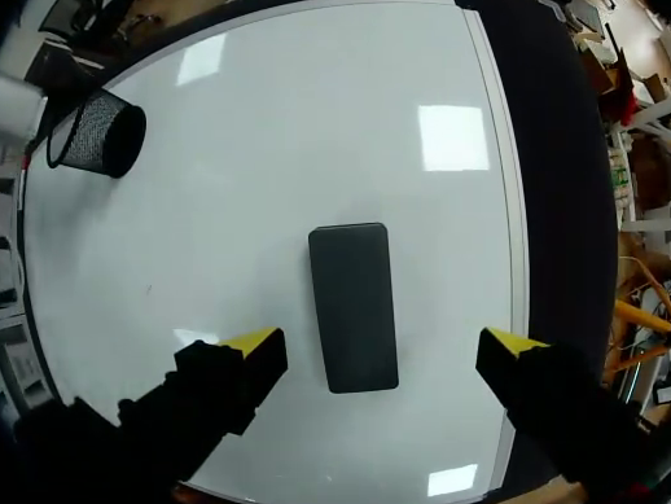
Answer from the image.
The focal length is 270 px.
<question>What depth does the camera see the spot at (x=428, y=27) at (cm)?</question>
<answer>The scene depth at the spot at (x=428, y=27) is 17.5 cm.</answer>
<question>In this picture, how far from the camera is the spot at (x=354, y=7) (cm)?</question>
<answer>The distance between the lens and the spot at (x=354, y=7) is 18.2 cm.</answer>
<question>What is the true 3D distance from the spot at (x=354, y=7) to the spot at (x=277, y=311) (cm)?</question>
<answer>The 3D distance between the spot at (x=354, y=7) and the spot at (x=277, y=311) comes to 28.5 cm.</answer>
<question>how far between the spot at (x=198, y=209) and the spot at (x=428, y=27)
Answer in cm.</question>
<answer>Between the spot at (x=198, y=209) and the spot at (x=428, y=27), the distance is 26.1 cm.</answer>
<question>Are the camera and the spot at (x=198, y=209) more than 47 cm apart? True or false?</question>
<answer>false</answer>
